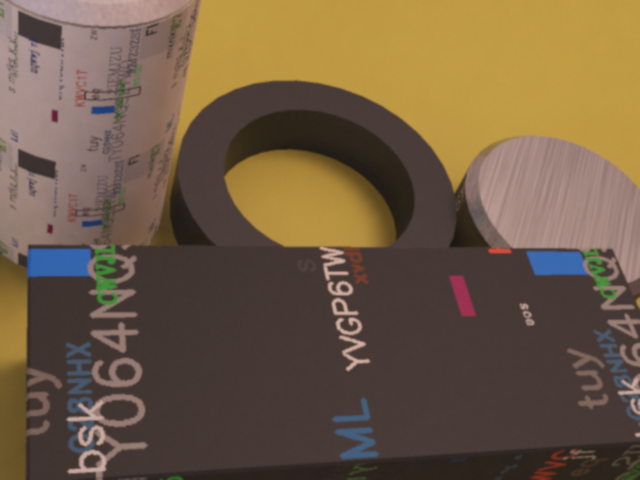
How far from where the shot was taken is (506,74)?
1.541 ft

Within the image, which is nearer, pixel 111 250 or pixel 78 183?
pixel 111 250

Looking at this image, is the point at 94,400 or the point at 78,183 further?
the point at 78,183

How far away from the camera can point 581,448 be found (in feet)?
0.869

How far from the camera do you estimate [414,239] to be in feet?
1.154

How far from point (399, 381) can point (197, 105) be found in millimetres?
186

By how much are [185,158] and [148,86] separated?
3.21 inches

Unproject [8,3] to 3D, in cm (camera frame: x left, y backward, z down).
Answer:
(8.0, -24.0, -6.1)

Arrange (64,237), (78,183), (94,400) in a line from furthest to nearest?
(64,237) > (78,183) > (94,400)

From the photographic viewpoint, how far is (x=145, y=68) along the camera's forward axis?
0.856 feet

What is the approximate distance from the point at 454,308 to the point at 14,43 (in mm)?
148

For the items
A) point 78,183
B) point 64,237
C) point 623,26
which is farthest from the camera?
point 623,26

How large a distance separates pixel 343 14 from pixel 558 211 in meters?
0.166

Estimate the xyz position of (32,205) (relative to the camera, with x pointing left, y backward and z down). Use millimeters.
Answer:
(92, -297, -11)

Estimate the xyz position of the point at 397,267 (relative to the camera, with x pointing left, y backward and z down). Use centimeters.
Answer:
(-2.4, -28.8, 0.9)

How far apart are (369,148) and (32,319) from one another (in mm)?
182

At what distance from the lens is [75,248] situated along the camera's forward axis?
263mm

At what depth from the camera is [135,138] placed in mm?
282

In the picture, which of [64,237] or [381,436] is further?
[64,237]

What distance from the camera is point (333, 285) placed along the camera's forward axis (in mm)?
278

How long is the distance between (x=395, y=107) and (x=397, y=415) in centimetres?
20.9

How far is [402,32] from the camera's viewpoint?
0.470 m

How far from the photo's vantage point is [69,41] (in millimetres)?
244
